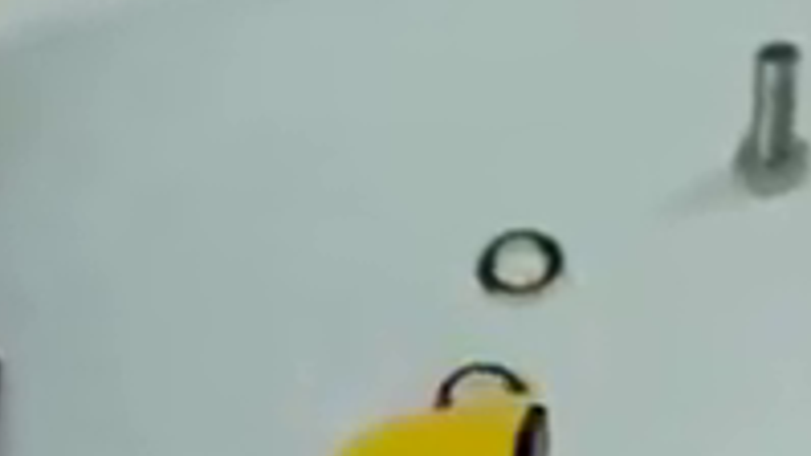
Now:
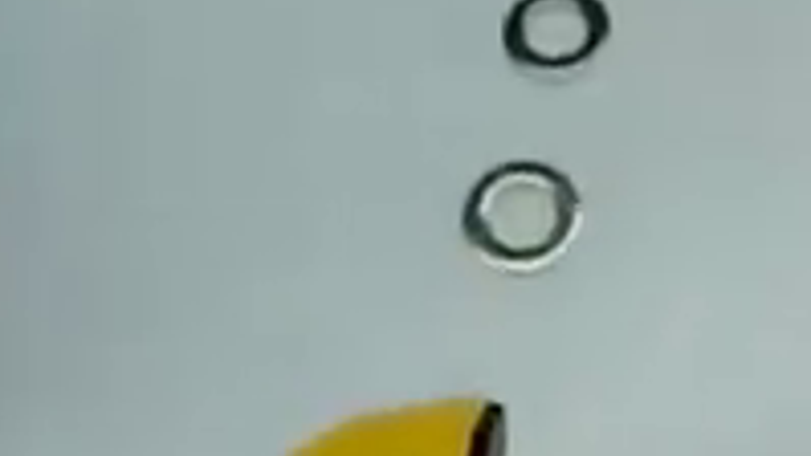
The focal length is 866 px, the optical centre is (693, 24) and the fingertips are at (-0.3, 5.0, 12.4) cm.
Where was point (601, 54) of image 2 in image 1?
[556, 285]
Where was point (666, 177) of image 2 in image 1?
[617, 389]
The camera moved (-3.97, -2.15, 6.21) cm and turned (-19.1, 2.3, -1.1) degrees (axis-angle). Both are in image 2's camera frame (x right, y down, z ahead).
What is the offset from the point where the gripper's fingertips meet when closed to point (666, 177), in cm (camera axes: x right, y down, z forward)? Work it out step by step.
In image 1: (617, 389)
Lens distortion: too large to triangulate
Depth ≈ 26.3 cm
Right of the camera = (x - centre x) × depth / focal length = (666 - 693) × 26.3 / 866 = -0.8 cm
Down from the camera = (y - centre y) × depth / focal length = (177 - 24) × 26.3 / 866 = 4.6 cm
Offset = (right, down, depth) - fingertips = (-0.8, 4.6, 26.3) - (-0.3, 5.0, 12.4) = (-0.5, -0.4, 13.9) cm
Between the fingers? no
